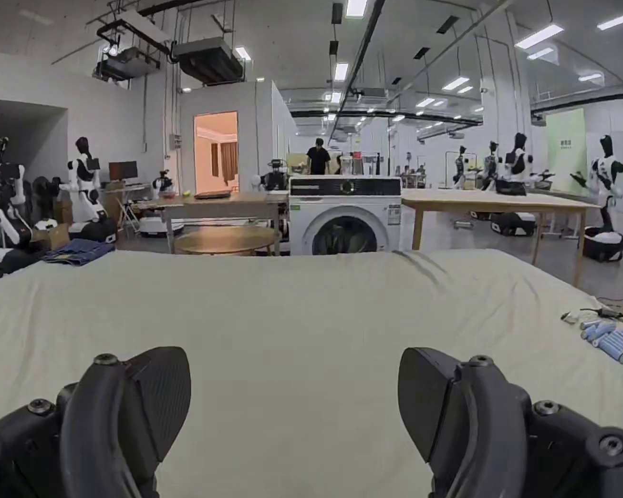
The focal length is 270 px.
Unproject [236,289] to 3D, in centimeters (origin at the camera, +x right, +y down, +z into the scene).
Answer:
(-20.2, 11.2, 71.1)

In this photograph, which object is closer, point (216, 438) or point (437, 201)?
point (216, 438)

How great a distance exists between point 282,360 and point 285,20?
26.498 ft

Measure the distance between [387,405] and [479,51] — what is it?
7889 mm

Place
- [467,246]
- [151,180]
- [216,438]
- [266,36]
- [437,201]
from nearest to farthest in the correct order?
[216,438] → [437,201] → [467,246] → [151,180] → [266,36]

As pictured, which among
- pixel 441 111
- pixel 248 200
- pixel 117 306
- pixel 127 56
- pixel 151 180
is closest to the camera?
pixel 117 306

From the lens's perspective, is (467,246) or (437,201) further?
(467,246)

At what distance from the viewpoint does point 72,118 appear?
3144 millimetres

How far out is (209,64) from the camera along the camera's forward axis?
430.3 centimetres

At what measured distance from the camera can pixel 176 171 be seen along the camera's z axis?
569.7cm

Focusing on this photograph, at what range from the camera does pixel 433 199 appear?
136.3 cm

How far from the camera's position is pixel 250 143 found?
586.7 centimetres

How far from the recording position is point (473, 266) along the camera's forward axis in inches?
31.82

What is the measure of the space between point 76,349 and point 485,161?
6.11 meters

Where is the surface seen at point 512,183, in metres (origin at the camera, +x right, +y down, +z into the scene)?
(1.652, -0.493, 1.788)

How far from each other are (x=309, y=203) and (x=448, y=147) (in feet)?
23.55

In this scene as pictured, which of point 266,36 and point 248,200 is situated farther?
point 266,36

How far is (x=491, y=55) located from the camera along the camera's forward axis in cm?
439.3

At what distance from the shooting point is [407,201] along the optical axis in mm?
1338

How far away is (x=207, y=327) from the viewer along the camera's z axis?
51.8 cm

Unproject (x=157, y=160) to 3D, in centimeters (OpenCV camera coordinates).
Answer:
(-344.6, -194.0, 519.4)

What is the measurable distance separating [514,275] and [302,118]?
27.155 feet

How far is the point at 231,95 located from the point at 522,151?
6.02m
